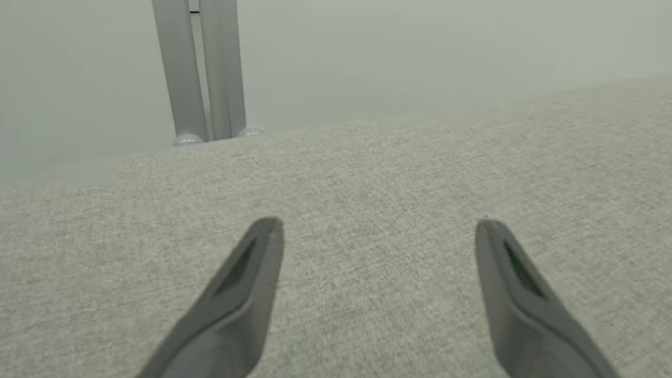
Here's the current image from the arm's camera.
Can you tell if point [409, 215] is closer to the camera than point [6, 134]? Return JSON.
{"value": true}
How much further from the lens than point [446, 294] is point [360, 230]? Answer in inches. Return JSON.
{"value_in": 1.1}
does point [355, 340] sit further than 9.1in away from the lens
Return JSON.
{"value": false}
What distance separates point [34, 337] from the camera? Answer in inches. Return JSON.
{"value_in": 4.9}
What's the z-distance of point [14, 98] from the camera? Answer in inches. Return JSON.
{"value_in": 18.1}
